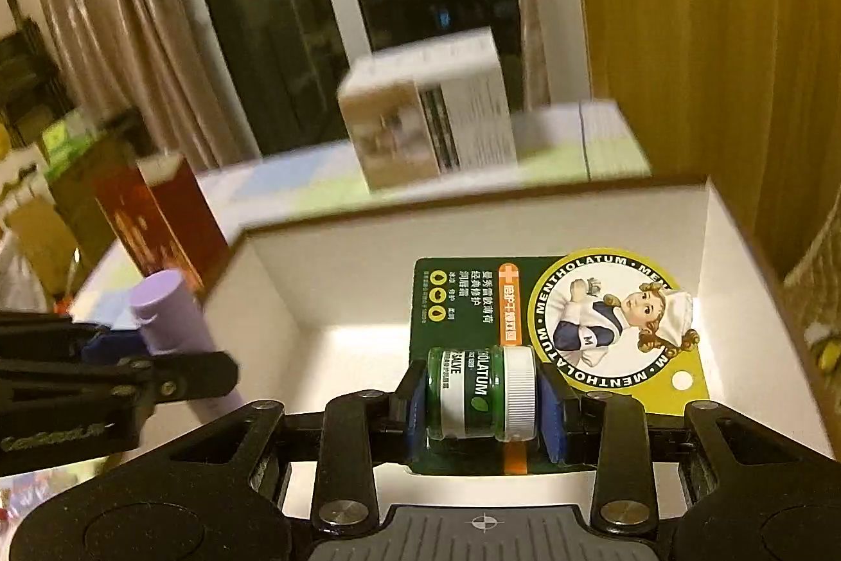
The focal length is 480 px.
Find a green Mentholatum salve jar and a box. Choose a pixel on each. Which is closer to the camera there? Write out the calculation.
Green Mentholatum salve jar: pixel (479, 392), depth: about 12.8 cm
Box: pixel (422, 108), depth: about 50.3 cm
Comparison: 12.8 < 50.3
Closer: green Mentholatum salve jar
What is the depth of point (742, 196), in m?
0.758
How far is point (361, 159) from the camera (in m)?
0.536
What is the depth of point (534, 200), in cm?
30.4
